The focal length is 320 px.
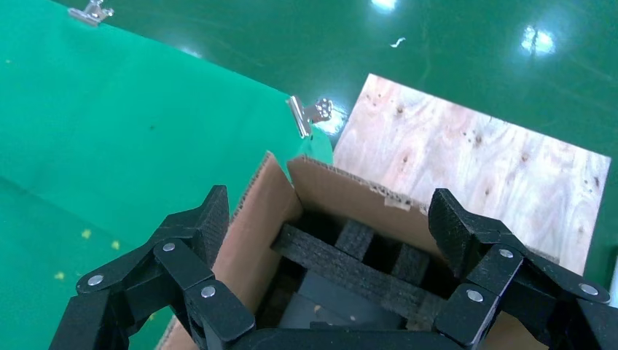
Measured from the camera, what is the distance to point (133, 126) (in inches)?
21.63

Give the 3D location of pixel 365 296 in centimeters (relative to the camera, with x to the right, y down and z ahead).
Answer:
(6.8, 14.7, 39.6)

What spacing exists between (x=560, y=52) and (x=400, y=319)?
48.4 cm

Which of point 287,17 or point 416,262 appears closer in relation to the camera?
point 416,262

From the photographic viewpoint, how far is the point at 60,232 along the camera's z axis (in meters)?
0.520

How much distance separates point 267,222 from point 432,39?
413 millimetres

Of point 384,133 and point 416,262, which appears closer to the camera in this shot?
point 416,262

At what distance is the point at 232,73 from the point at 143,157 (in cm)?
20.8

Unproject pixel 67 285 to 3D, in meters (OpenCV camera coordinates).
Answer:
(-0.386, 0.169, 0.498)

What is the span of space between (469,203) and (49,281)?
2.184ft

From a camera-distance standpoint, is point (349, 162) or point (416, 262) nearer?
point (416, 262)

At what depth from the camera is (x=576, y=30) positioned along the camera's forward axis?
50.0 cm

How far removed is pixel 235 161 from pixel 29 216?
36.6 cm

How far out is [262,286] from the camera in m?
0.475

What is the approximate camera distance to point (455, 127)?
49.3cm

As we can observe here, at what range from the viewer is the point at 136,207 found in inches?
20.33

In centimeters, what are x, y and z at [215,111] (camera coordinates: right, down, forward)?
(-16.3, -11.3, 54.1)

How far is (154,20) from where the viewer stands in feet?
1.946

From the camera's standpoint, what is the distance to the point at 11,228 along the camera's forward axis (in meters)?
0.532

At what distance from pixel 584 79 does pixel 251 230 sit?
1.814 ft

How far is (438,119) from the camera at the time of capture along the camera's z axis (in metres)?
0.498
